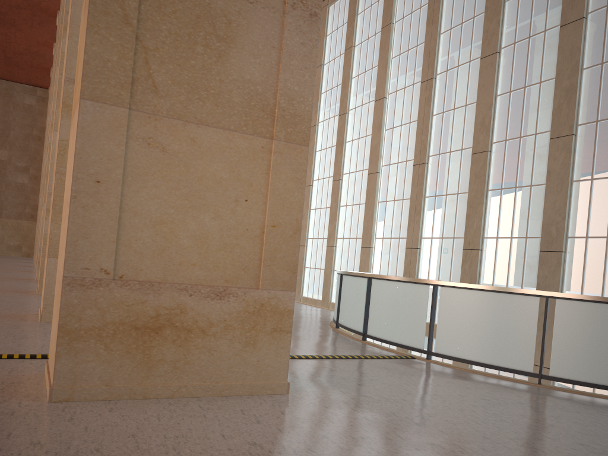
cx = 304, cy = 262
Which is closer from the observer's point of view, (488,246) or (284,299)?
(284,299)

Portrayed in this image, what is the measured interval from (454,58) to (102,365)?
62.4 ft

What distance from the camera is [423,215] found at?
70.5 feet

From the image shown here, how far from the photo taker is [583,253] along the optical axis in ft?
49.7

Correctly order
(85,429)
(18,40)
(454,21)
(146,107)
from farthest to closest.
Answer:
(18,40), (454,21), (146,107), (85,429)

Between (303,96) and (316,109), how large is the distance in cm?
2393

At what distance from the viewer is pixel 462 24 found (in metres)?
20.4

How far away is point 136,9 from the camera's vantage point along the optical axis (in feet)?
20.8

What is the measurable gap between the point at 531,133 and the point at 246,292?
13727 millimetres

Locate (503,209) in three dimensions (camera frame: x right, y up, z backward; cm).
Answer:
(680, 179, -1787)

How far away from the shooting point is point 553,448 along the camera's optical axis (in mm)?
6055

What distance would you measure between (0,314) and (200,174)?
8554 mm

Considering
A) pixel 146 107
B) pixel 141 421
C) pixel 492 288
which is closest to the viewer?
pixel 141 421

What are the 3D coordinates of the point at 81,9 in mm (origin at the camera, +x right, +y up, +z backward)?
(-5107, 5787, -12035)

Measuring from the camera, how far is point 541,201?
1656 cm

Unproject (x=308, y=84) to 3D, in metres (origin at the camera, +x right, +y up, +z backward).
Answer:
(0.06, 2.51, -7.43)

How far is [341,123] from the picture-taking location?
27801 millimetres

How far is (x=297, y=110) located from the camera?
290 inches

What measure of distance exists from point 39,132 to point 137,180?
54883 millimetres

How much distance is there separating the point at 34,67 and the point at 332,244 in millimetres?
36765

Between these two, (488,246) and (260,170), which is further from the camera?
(488,246)

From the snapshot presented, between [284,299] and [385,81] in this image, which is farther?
[385,81]

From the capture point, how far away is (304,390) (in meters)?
7.75
